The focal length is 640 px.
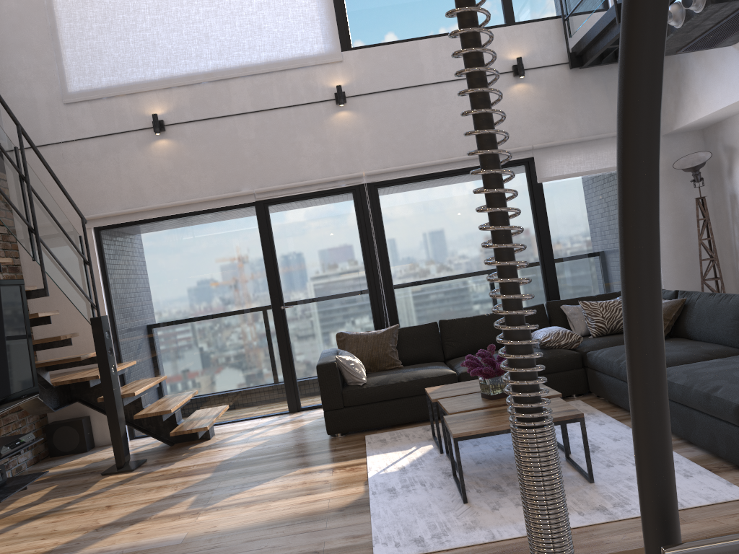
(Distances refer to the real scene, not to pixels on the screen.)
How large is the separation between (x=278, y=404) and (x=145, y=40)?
3.64 meters

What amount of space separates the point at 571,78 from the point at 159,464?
16.4 feet

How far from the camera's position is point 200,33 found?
235 inches

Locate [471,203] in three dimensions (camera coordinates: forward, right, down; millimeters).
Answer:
(6164, 984, -800)

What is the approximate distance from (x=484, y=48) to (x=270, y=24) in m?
6.19

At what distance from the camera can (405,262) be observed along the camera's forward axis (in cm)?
616

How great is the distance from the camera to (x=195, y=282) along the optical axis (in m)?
6.10

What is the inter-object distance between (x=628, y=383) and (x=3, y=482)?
164 inches

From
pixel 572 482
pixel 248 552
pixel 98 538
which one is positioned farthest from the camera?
pixel 98 538

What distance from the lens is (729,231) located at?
5.94m

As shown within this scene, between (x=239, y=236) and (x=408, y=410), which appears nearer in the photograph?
(x=408, y=410)

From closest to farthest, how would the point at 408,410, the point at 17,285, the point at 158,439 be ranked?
the point at 17,285 → the point at 408,410 → the point at 158,439

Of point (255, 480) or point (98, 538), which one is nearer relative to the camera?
point (98, 538)

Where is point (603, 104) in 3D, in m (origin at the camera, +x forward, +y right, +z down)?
(6.09, 2.23, -1.73)

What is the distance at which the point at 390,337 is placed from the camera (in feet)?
18.0

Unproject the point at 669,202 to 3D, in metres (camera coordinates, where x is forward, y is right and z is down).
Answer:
(6.12, 2.87, -0.81)

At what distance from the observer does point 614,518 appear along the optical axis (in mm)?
2714

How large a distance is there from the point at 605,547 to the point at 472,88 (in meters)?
2.56

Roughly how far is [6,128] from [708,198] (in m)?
6.66

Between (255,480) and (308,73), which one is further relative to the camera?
(308,73)

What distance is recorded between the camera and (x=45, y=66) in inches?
235

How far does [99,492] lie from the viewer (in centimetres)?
443

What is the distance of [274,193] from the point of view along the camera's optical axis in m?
6.02
